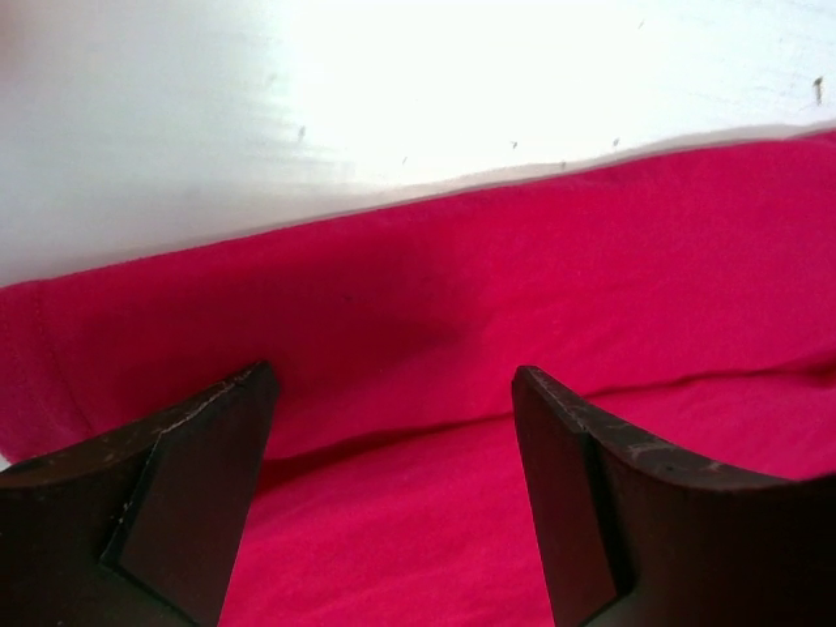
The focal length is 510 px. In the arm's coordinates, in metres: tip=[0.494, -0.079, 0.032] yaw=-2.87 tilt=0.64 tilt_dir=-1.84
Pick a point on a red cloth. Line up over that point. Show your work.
Red cloth: pixel (662, 281)
Where the gripper would land: (379, 363)
Offset right in the image ≈ 0.103 m
Offset up in the image ≈ 0.017 m
Image right, in the arm's axes = (cos(yaw), sin(yaw)) = (cos(-2.87), sin(-2.87)) = (-0.963, -0.268)
Image up, in the arm's axes = (-sin(yaw), cos(yaw)) = (0.268, -0.963)
Move = offset right · image right + offset up · image up = 0.103 · (-0.963, -0.268) + 0.017 · (0.268, -0.963) = (-0.095, -0.044) m
Target = tip + move = (0.494, -0.079) + (-0.095, -0.044) = (0.399, -0.123) m
Distance to move = √((-0.095)² + (-0.044)²) = 0.105 m
Lined up before the move (within 0.02 m)? 0.105 ≥ 0.02, so no
